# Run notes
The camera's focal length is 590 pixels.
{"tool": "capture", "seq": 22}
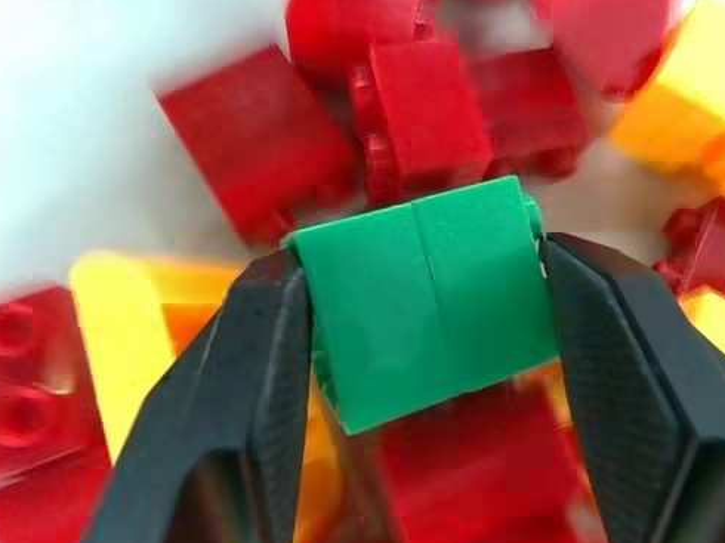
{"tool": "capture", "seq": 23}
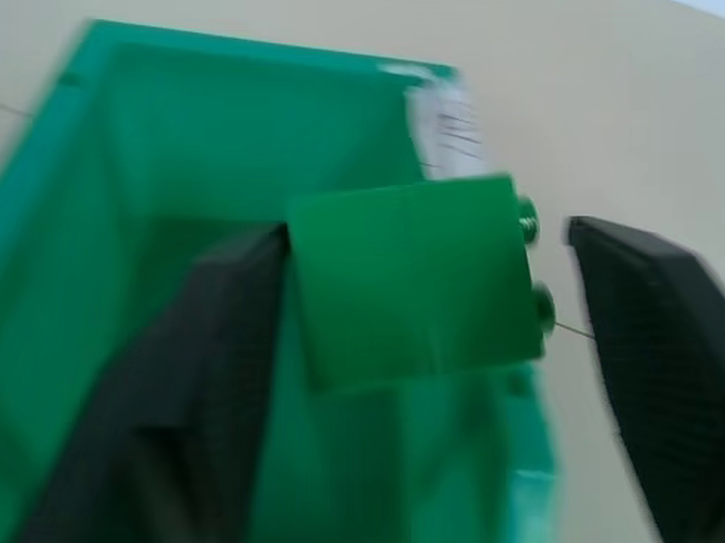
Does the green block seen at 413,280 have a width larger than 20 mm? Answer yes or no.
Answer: yes
